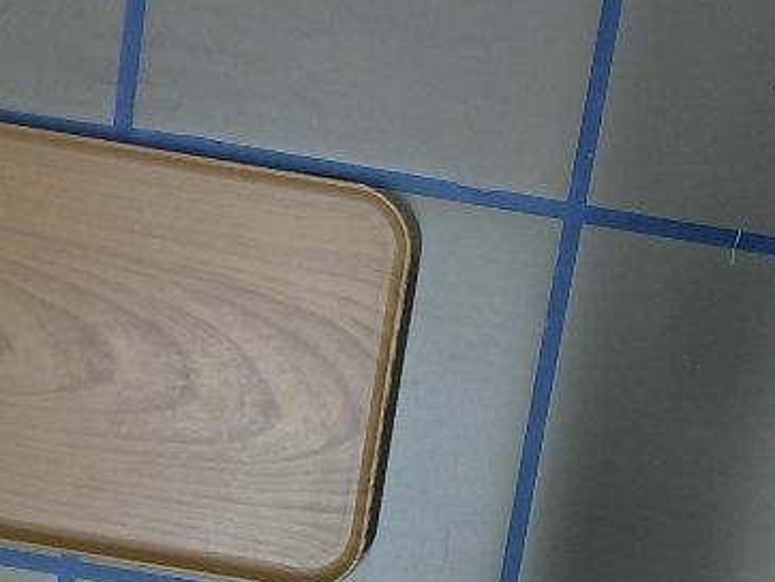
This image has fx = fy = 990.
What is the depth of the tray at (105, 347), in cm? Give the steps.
Real size ≈ 22.1 cm
Edges: (66, 548), (131, 149)
Size in the image = √((131 - 66)² + (548 - 149)²) = 404 px
Depth = focal length × real size / size in the image = 990 × 22.1 / 404 = 54.2 cm
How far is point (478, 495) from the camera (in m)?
0.545
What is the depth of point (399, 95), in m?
0.520
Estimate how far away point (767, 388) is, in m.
0.538
